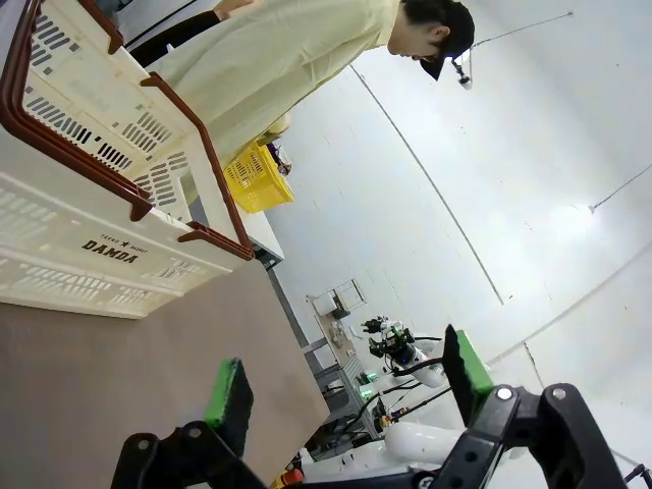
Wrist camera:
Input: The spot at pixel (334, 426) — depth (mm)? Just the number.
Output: 2707
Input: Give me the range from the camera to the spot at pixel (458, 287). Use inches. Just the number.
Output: 171.7
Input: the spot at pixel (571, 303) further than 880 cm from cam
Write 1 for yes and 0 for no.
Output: 0
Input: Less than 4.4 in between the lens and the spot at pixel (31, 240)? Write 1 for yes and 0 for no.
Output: 0
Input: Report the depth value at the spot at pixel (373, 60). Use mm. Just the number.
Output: 4804
